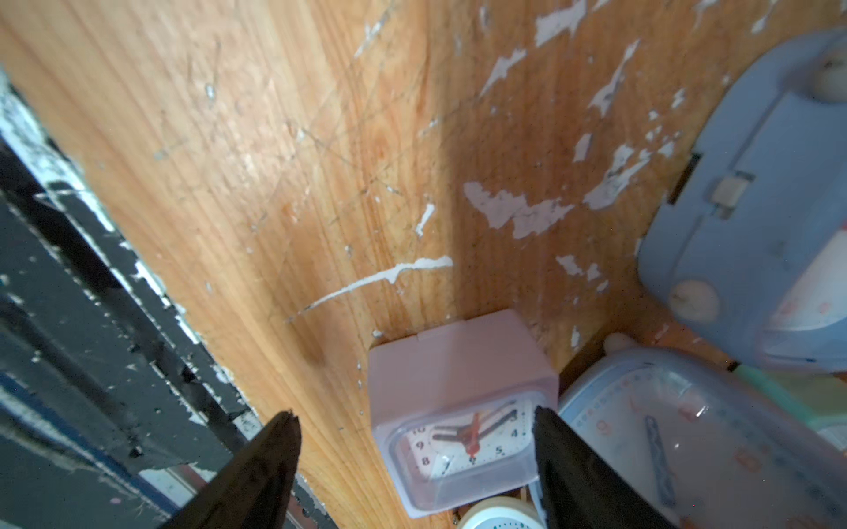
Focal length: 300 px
Measured across, the tiny white square alarm clock at pixel x=460, y=382 comes to 60 mm.
Seen from the camera, the tiny white square alarm clock at pixel x=460, y=382 lies at a depth of 94 mm.
